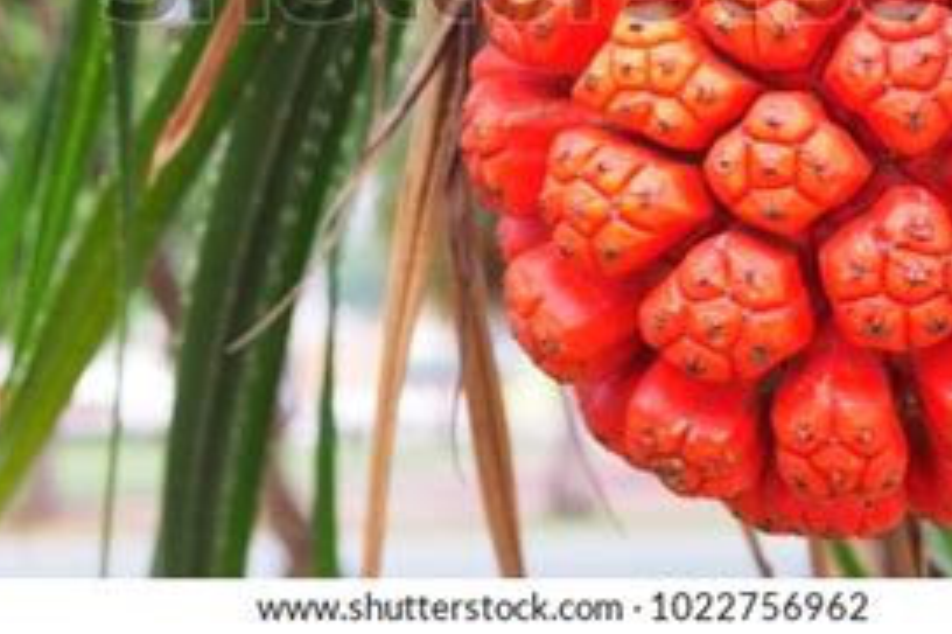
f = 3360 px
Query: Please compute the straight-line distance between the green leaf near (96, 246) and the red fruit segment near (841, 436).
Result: 37.3 cm
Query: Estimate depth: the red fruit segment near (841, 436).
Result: 75.7 cm
